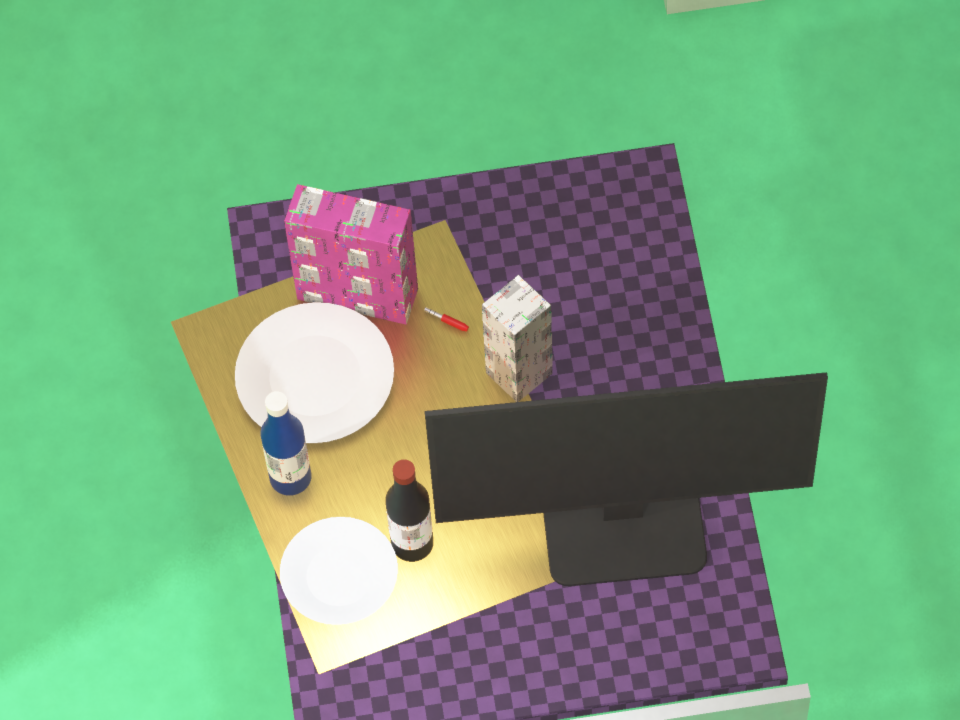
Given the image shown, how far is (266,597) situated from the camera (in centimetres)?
512.4

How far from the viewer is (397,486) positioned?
13.999 feet

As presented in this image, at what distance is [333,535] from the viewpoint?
4447mm

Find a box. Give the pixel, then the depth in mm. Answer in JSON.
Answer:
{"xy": [352, 253], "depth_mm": 4471}

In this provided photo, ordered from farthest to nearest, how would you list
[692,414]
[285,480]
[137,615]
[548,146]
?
[548,146] → [137,615] → [285,480] → [692,414]

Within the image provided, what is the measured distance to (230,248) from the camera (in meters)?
5.435

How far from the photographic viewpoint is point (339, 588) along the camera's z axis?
4.415m

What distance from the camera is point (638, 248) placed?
4.665 m

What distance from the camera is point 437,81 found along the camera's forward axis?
219.82 inches

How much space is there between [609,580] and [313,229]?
0.640m

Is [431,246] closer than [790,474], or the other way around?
[790,474]

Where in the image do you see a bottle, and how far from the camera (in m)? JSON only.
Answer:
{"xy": [285, 447], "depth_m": 4.364}

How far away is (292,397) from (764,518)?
3.181 ft

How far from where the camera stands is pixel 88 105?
5.582 metres

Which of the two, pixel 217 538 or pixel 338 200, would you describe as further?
pixel 217 538

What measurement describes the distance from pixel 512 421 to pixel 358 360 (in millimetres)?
510

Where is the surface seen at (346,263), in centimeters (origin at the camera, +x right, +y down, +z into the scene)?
(-18.9, -13.7, 450.1)

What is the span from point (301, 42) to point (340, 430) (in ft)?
4.257

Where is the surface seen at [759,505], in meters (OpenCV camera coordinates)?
(0.455, 0.237, 5.174)
